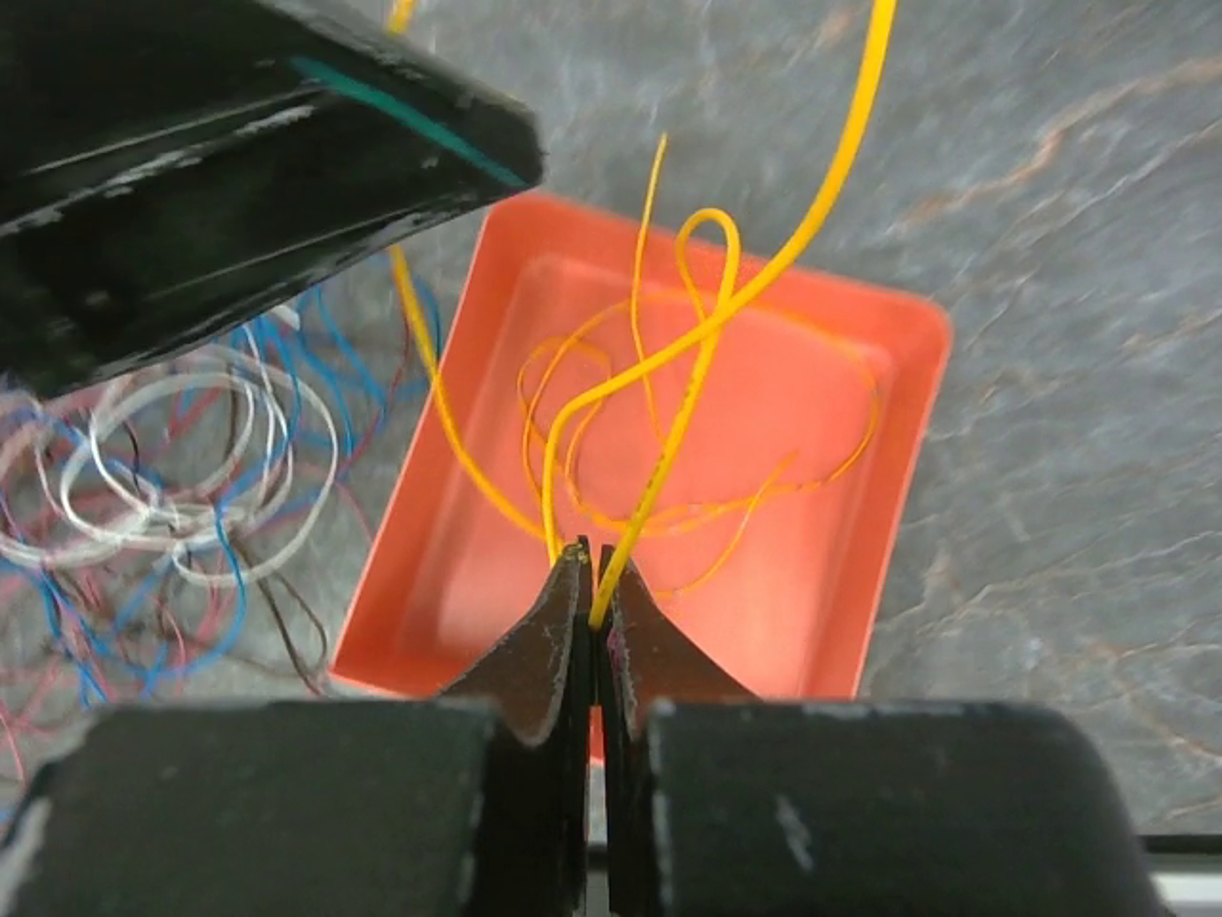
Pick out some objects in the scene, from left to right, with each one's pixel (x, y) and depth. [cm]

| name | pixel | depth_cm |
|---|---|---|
| blue wire | [54, 600] | 35.1 |
| white cable | [153, 520] | 34.6 |
| blue wire | [226, 642] | 34.3 |
| black wire | [310, 677] | 33.8 |
| orange plastic bin | [789, 614] | 32.2 |

